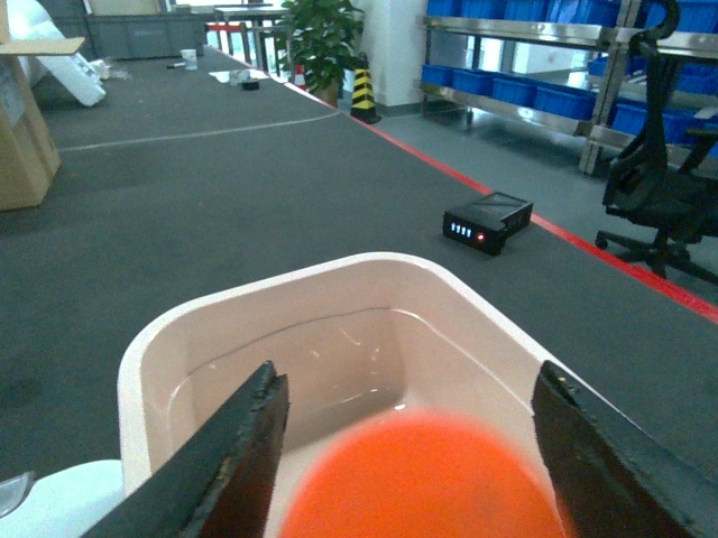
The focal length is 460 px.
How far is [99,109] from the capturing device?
1.473m

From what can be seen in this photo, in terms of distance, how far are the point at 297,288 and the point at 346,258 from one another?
0.147 feet

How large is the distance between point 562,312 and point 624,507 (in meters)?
0.525

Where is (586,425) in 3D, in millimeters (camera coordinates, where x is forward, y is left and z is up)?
(78, -38, -25)

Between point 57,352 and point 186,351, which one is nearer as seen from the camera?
point 186,351

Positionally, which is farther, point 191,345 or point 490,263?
point 490,263

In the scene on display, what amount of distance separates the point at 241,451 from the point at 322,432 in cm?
32.8

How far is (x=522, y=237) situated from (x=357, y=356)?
438 mm

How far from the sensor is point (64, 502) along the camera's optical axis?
338mm

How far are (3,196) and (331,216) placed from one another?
0.578 meters

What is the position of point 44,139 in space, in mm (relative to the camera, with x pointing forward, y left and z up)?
(940, 677, 293)

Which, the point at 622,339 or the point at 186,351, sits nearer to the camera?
the point at 186,351

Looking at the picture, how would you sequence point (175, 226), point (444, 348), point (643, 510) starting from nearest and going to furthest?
point (643, 510) → point (444, 348) → point (175, 226)

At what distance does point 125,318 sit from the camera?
0.542 meters

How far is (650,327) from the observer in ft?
1.719

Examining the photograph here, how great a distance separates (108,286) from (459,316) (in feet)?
1.630

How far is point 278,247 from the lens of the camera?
0.698 metres

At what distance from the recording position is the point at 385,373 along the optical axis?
403 millimetres

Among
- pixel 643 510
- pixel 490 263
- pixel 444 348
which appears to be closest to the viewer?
pixel 643 510

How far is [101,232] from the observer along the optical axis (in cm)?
73.4

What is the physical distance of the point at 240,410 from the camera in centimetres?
8.0

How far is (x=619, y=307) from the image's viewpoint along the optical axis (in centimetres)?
55.9

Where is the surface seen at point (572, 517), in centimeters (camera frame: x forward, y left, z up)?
(8.4, -3.8, -4.5)
